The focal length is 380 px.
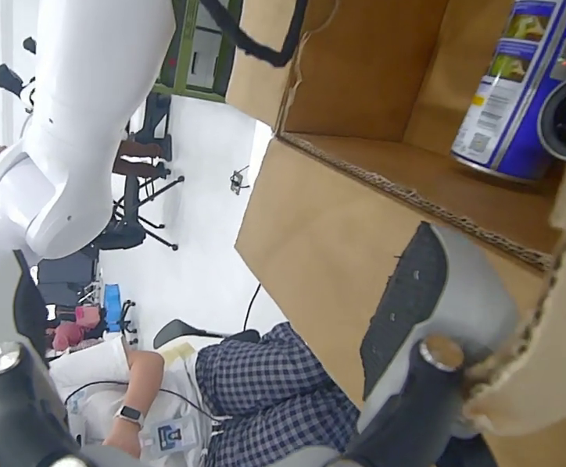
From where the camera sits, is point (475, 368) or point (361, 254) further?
point (361, 254)

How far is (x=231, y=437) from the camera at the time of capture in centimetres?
85.1

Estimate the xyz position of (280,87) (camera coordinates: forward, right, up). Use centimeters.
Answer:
(34.6, -0.5, 13.6)

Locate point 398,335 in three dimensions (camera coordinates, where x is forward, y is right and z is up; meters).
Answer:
(0.089, 0.026, -0.023)

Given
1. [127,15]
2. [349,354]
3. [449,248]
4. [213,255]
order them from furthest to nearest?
[213,255]
[349,354]
[127,15]
[449,248]

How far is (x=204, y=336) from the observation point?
3.633ft

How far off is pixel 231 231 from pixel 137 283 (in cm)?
226.2

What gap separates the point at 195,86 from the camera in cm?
169.3

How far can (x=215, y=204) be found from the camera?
2366 millimetres

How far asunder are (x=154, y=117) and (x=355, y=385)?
3.17 m

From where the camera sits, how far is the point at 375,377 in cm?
9.2

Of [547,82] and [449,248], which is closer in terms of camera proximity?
[449,248]

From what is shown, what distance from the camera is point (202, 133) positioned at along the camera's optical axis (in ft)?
8.50

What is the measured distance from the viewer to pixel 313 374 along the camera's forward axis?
0.82 metres

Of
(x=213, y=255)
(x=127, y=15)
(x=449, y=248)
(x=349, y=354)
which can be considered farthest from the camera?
(x=213, y=255)

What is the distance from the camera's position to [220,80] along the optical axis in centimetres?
177.4

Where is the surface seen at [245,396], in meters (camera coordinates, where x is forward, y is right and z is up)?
(0.871, -0.094, -0.385)

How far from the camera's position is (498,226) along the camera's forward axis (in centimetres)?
20.0

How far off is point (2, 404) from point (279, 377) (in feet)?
2.73

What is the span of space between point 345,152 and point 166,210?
3.07 meters

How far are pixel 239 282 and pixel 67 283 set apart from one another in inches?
102.09

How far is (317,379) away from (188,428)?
0.34 metres

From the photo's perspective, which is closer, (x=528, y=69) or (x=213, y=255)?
(x=528, y=69)
